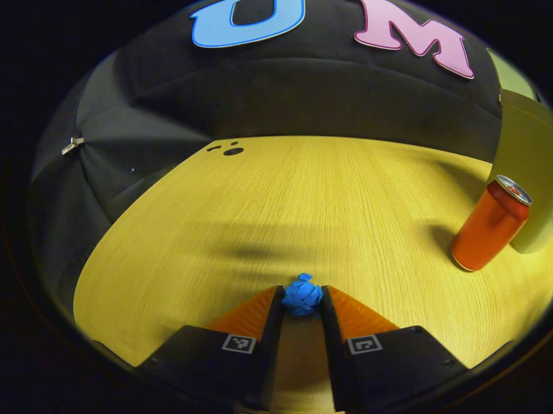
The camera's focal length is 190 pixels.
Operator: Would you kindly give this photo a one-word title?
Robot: Gripping
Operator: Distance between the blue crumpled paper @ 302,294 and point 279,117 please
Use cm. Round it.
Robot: roughly 49 cm
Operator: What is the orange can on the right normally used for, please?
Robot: Holding a drink
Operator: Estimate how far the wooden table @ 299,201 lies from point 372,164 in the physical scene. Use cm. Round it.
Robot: roughly 20 cm
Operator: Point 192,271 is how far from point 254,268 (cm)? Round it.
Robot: roughly 7 cm
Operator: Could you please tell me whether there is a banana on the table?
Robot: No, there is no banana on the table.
